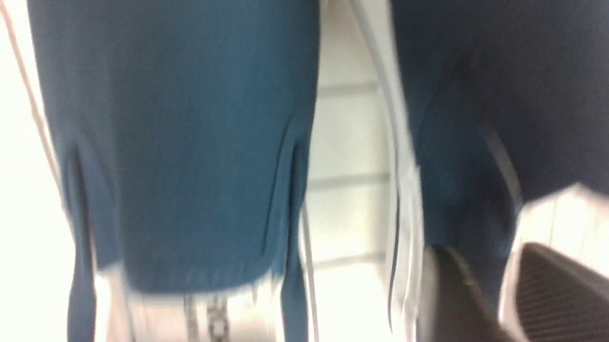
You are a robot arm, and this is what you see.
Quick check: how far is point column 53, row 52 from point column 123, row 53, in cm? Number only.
2.9

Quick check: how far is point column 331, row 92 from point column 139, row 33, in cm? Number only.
7.2

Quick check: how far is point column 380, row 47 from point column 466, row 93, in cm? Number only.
3.5

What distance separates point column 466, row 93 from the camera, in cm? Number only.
15.5

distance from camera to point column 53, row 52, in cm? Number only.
15.9

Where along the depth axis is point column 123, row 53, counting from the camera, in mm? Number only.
154

